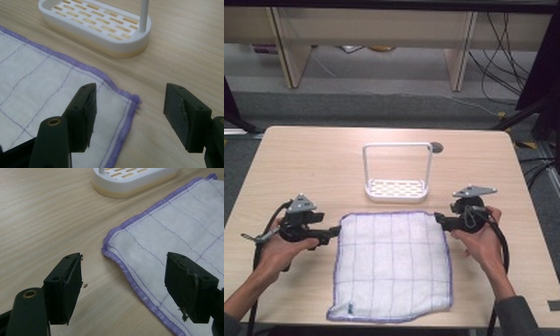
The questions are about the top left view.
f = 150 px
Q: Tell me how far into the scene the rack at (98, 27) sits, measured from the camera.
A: Roughly 7.8in.
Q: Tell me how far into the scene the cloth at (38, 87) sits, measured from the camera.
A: Roughly 6.9in.
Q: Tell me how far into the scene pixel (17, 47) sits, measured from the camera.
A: Roughly 8.3in.
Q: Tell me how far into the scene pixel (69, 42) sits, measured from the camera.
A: Roughly 8.1in.
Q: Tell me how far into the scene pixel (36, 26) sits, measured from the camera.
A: Roughly 9.1in.
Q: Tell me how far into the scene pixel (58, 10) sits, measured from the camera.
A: Roughly 8.8in.
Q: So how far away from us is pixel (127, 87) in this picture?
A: The camera is 6.5in from pixel (127, 87).
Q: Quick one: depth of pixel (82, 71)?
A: Pixel (82, 71) sits about 7.1in away.
